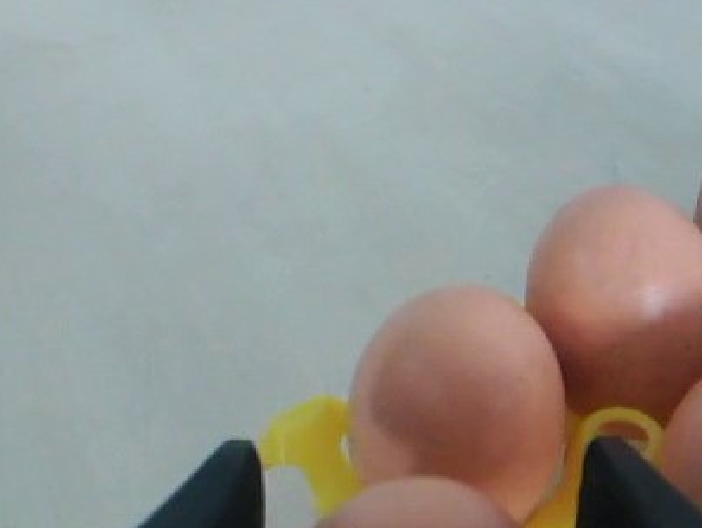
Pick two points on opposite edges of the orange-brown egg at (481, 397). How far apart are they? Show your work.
Physical size ≈ 4.2 cm
Endpoints: (357, 369), (564, 417)
Apparent size = √((564 − 357)² + (417 − 369)²) = 212 px
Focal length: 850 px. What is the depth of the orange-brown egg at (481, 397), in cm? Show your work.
Depth = focal length × physical size / apparent size = 850 × 4.2 / 212 = 16.8 cm
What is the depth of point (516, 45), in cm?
41.0
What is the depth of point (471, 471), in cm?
15.1
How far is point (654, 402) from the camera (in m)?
0.174
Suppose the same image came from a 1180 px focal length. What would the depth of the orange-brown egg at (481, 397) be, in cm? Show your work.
Depth = focal length × physical size / apparent size = 1180 × 4.2 / 212 = 23.4 cm
